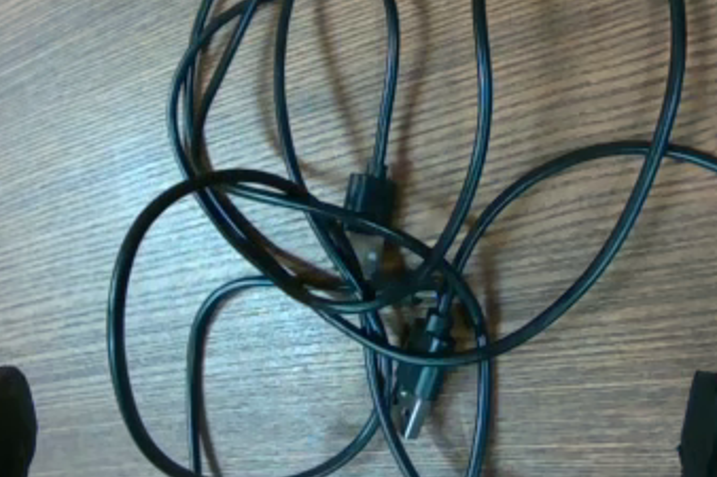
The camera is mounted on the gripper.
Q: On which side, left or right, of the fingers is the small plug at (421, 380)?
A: Right
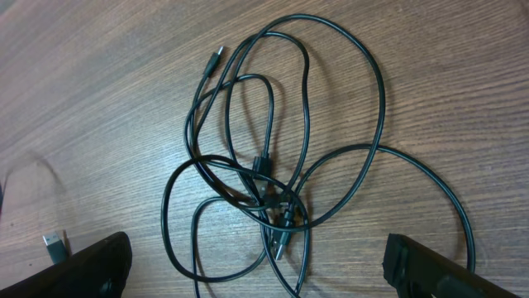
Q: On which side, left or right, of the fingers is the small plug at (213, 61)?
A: Left
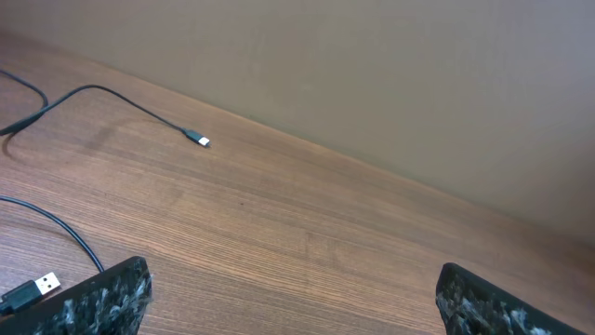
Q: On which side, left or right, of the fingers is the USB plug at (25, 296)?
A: Left
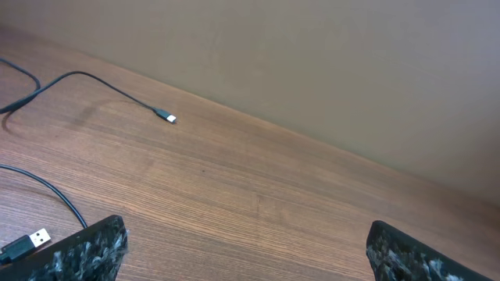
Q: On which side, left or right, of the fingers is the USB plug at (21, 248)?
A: Left
